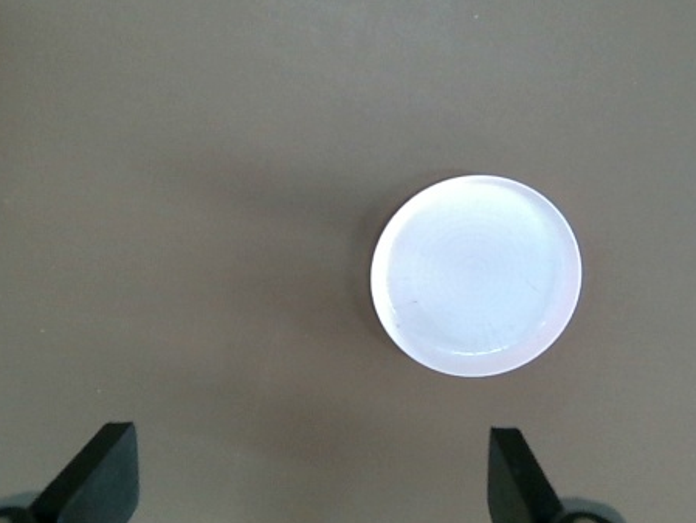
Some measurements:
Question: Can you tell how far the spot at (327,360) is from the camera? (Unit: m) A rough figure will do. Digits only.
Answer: 0.57

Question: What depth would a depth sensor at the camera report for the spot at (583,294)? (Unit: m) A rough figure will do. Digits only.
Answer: 0.55

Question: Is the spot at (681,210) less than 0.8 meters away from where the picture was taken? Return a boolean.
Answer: true

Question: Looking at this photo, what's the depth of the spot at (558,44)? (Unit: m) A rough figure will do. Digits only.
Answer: 0.49

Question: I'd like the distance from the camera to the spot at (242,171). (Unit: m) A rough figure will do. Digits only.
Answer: 0.53

